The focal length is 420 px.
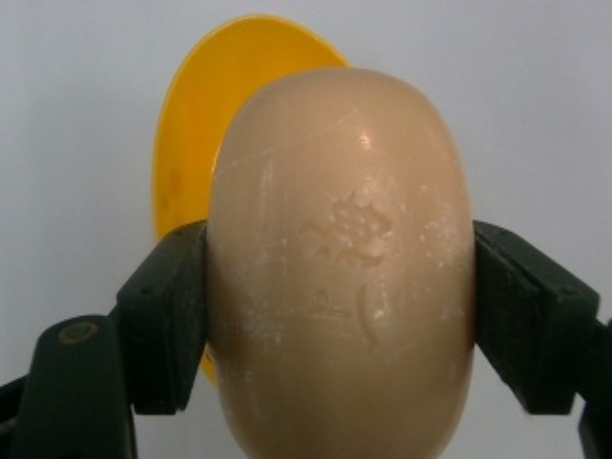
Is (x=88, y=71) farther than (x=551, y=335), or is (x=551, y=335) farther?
(x=88, y=71)

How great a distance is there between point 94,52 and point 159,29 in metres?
0.03

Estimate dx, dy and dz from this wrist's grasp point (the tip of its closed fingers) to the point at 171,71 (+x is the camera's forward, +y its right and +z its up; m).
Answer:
(0.071, -0.068, 0.076)

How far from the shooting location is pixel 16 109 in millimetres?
176

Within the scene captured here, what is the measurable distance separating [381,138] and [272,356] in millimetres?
41

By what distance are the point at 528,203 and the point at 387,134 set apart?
141 millimetres

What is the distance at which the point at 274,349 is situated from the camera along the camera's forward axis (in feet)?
0.23

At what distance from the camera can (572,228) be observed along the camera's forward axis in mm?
184

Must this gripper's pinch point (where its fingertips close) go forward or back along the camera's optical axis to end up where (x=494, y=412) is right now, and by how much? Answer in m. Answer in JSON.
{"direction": "forward", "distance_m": 0.058}

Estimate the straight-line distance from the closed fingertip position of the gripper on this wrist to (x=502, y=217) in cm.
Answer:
10.5

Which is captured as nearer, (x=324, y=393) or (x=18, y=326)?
(x=324, y=393)

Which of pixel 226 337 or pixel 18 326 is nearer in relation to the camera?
pixel 226 337

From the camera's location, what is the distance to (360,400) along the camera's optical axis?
0.224 ft

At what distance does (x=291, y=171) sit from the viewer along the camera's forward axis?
0.07 meters

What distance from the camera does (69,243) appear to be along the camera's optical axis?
170 mm

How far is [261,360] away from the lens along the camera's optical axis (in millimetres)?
70

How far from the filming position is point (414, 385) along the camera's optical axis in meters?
0.07

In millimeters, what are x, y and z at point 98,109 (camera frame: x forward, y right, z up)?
(178, -90, 52)

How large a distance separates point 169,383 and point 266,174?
0.121ft

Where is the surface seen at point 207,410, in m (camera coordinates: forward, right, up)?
(0.164, -0.039, -0.072)

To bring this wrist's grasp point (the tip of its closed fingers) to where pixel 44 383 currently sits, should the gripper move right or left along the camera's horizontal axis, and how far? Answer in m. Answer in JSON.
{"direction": "left", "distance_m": 0.042}

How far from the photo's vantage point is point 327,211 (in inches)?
2.69

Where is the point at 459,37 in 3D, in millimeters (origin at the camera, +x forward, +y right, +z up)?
(195, 73, 91)

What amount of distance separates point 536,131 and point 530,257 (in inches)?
5.50

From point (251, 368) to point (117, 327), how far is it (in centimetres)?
2.3
